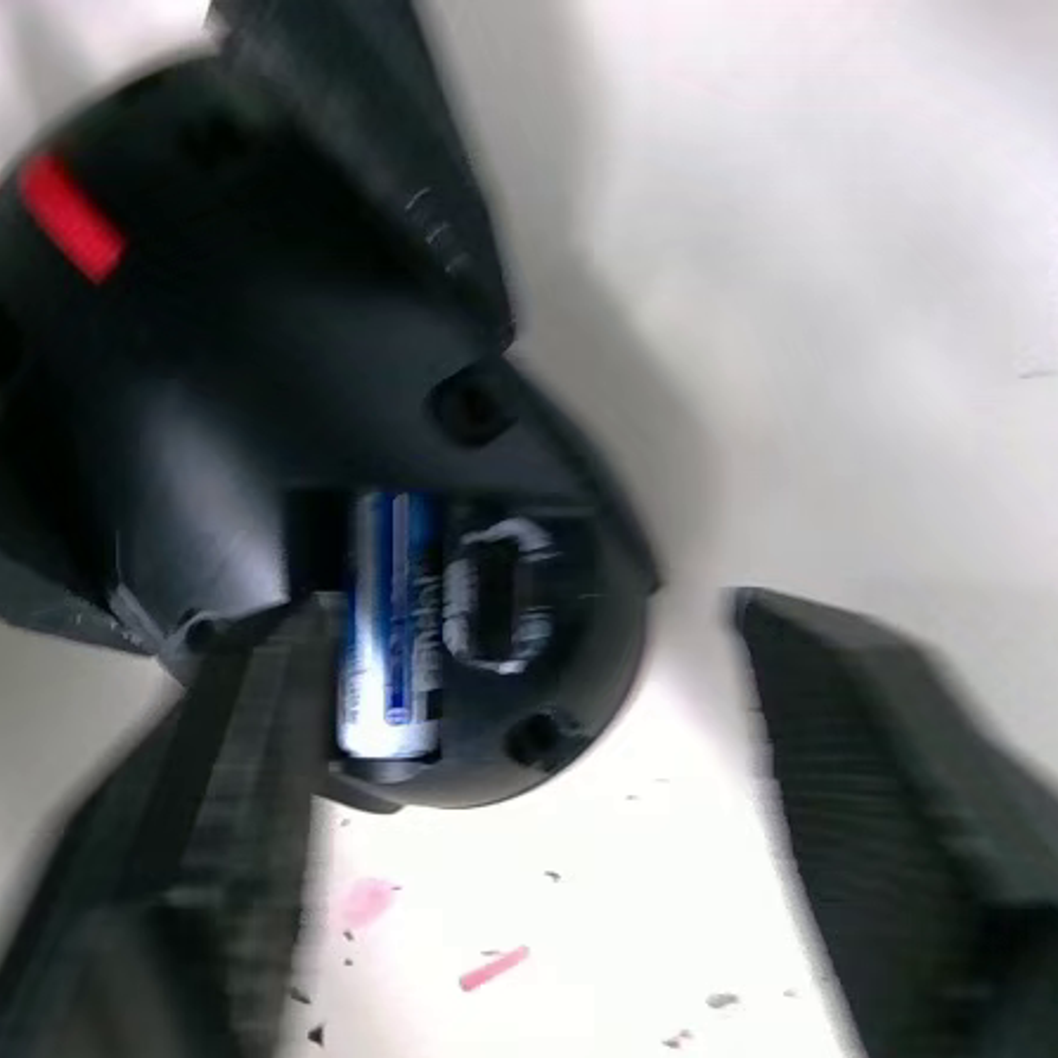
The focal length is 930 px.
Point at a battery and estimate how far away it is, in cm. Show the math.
Location: (384, 626)
Opposite edges: (389, 493), (389, 777)
Apparent span = 777 − 493 = 284 px
Physical span ≈ 3.5 cm
Distance = focal length × physical span ÷ apparent span = 930 × 3.5 ÷ 284 = 11.5 cm
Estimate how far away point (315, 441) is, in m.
0.110
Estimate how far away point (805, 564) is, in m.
0.128
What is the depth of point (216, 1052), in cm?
6.7
